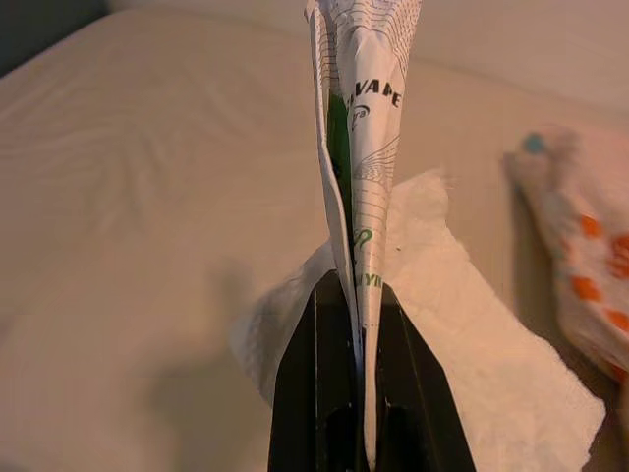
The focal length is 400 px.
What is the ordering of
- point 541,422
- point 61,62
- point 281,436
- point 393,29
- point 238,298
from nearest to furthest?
1. point 281,436
2. point 393,29
3. point 541,422
4. point 238,298
5. point 61,62

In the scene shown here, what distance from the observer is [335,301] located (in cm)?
8.0

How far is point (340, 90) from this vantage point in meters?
0.107

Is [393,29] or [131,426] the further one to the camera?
[131,426]

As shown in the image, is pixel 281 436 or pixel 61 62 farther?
pixel 61 62

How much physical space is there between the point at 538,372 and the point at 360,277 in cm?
10.9

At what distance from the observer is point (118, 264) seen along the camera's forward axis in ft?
1.526

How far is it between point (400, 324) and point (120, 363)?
15.43 inches

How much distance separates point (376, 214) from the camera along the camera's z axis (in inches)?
3.00

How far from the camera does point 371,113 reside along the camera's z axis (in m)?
0.089

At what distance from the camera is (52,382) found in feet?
1.249

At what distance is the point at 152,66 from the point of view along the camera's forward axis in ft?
2.572

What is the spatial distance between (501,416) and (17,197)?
629 millimetres

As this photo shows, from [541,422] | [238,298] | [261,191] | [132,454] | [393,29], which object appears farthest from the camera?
[261,191]

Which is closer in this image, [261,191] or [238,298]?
[238,298]

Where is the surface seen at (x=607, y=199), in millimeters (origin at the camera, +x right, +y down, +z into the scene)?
(291, -32, 397)

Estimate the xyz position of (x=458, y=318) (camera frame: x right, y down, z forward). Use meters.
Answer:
(0.052, 0.032, 0.146)

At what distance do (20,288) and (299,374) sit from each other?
0.503m

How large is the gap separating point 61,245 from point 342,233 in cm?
51.3

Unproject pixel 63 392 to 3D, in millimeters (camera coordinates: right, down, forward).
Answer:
(-237, 151, 374)

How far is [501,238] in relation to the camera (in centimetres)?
49.1

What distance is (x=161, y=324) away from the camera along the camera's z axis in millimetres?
413

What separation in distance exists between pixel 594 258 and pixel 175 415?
408mm
